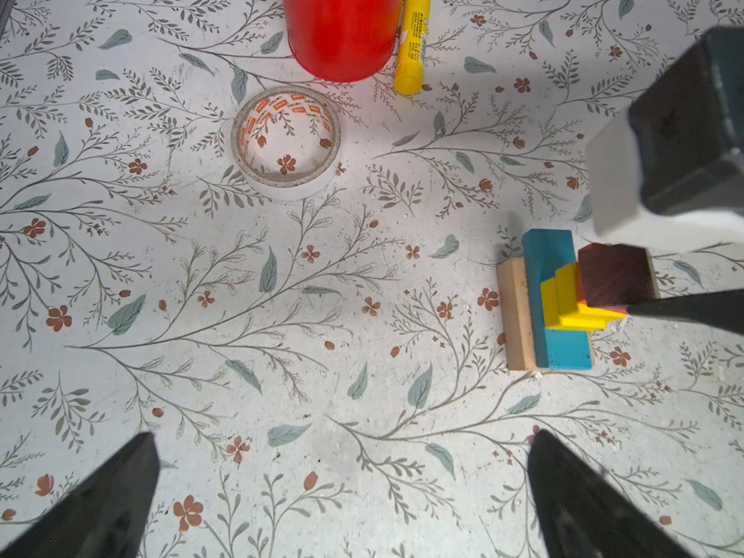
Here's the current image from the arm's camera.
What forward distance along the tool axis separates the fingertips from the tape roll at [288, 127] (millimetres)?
285
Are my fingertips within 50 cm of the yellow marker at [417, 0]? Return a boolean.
True
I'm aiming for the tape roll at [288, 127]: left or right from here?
left
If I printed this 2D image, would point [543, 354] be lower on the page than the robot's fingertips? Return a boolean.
False
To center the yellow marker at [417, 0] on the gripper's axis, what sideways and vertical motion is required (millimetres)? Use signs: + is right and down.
[77, -119]
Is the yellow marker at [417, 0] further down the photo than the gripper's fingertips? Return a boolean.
False
